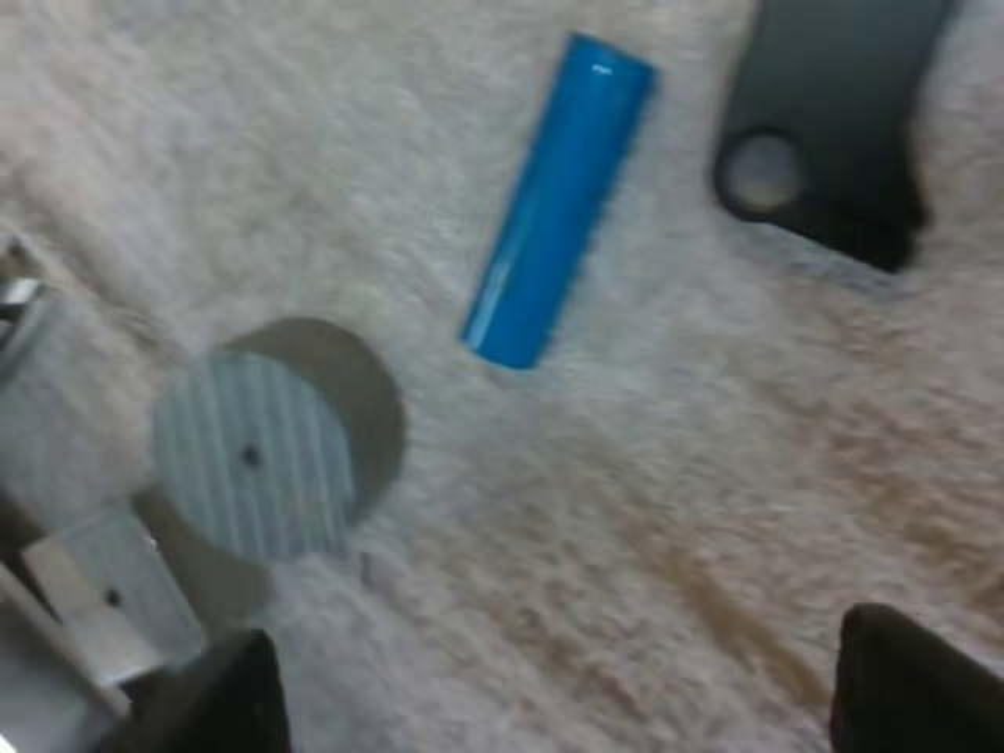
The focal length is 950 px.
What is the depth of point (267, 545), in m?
0.21
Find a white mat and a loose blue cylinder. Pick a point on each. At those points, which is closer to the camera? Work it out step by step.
White mat: pixel (706, 455), depth ≈ 20.4 cm
Loose blue cylinder: pixel (557, 201), depth ≈ 18.4 cm
Compare the depths: 18.4 < 20.4
Answer: loose blue cylinder
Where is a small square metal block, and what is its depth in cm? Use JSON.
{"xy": [102, 590], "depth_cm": 23.0}
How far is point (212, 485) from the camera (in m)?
0.21
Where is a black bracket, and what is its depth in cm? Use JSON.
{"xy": [832, 126], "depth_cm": 16.8}
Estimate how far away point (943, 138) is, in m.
0.17
